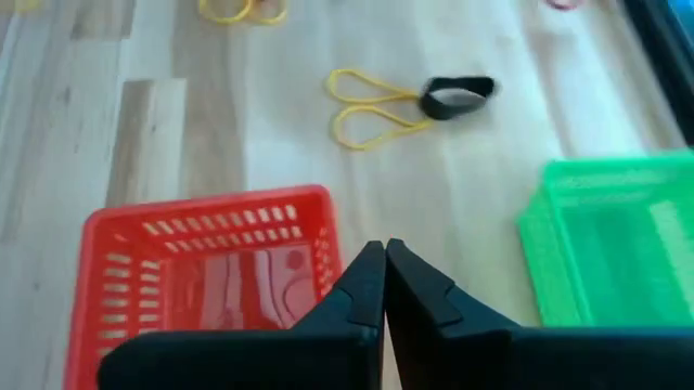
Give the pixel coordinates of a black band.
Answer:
(459, 96)

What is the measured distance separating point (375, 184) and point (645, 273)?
17.8cm

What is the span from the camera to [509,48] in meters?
0.28

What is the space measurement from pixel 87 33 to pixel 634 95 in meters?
0.42

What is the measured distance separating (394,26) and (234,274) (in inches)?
8.72

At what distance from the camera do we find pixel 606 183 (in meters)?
0.20

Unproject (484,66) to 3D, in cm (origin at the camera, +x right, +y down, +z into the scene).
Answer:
(10.1, -10.0, 27.2)

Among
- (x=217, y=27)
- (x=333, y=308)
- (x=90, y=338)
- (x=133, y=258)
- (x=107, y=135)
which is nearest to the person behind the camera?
(x=333, y=308)

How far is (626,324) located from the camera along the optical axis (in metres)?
0.21

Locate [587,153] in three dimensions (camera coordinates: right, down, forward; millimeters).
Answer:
(167, -30, 250)

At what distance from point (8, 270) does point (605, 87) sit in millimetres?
421

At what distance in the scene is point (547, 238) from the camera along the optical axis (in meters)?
0.19

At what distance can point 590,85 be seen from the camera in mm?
271

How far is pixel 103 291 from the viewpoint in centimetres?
15.8

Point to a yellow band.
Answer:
(367, 108)

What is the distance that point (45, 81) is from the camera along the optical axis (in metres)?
0.25

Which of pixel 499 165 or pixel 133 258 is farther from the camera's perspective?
pixel 499 165

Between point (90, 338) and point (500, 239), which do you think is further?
point (500, 239)

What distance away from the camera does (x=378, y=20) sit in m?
0.28
